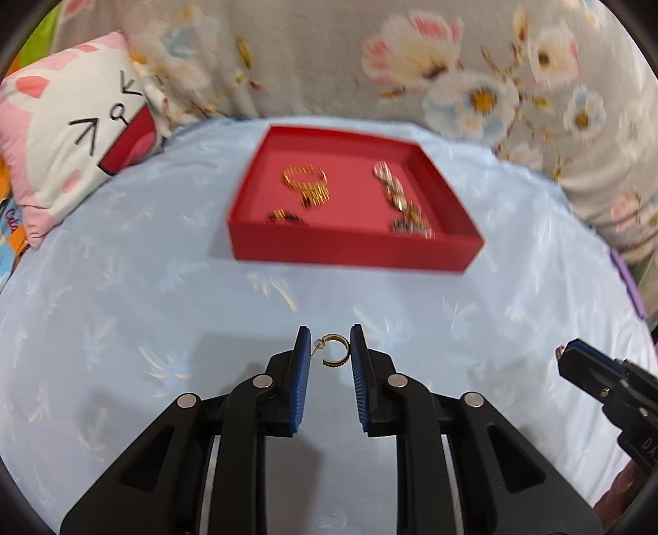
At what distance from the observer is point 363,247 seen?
0.216 m

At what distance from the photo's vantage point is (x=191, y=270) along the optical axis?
20.8 centimetres

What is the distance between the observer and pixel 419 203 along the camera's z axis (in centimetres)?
32.9

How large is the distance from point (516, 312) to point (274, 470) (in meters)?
0.276

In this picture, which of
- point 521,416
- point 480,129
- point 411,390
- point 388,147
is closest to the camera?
point 411,390

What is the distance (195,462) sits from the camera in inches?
1.85

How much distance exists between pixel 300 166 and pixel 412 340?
0.272m

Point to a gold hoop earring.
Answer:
[338,351]

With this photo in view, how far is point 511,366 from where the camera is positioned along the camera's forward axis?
17.9 centimetres

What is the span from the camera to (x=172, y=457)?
4.1 centimetres

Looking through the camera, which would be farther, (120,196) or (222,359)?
(120,196)

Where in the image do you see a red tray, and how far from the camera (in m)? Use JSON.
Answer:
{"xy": [350, 249], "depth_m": 0.216}

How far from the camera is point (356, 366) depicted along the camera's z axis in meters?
0.093

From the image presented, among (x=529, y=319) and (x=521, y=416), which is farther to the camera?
(x=529, y=319)

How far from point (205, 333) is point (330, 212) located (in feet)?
0.618

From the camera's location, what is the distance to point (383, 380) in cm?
8.0

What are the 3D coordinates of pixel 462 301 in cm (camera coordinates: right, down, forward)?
(13.3, 3.4, 22.6)

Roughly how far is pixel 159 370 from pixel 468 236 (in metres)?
0.311

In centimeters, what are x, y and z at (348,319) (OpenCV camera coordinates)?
(1.6, 4.2, 19.9)
